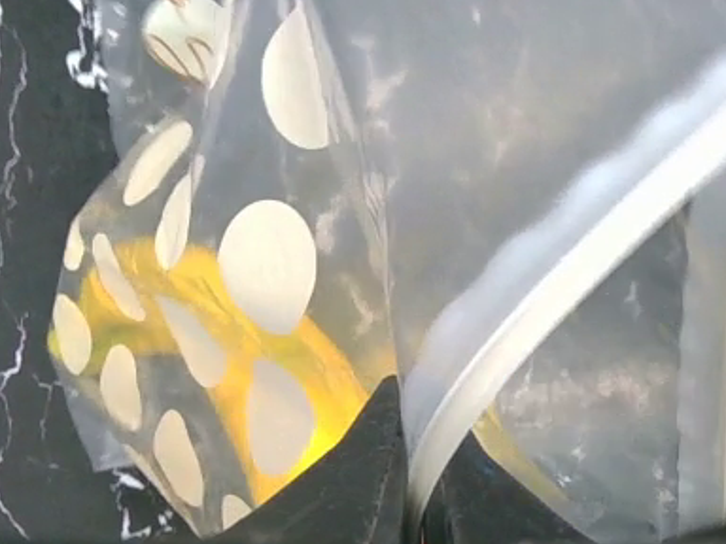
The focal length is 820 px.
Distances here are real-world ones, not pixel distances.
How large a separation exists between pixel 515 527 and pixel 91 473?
1.197 feet

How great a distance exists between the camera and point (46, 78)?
400 millimetres

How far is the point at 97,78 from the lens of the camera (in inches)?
15.77

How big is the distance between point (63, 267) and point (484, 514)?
353 mm

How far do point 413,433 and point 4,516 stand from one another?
0.356 meters

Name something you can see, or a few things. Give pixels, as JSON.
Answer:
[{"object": "zipper strip", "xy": [624, 237]}]

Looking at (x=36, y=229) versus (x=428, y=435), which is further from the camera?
(x=36, y=229)

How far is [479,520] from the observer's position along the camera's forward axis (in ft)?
0.267

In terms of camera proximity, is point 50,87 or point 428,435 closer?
point 428,435

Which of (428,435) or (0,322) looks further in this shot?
(0,322)

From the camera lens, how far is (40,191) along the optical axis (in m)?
0.401

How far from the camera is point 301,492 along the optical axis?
92mm

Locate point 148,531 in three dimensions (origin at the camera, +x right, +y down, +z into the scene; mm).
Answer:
(-105, 128, 407)

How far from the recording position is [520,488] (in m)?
0.092

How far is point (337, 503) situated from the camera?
8.8 centimetres

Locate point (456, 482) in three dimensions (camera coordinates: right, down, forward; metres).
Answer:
(0.011, 0.025, 0.094)

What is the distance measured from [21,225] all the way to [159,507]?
151 millimetres

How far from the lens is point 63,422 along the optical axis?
405 millimetres
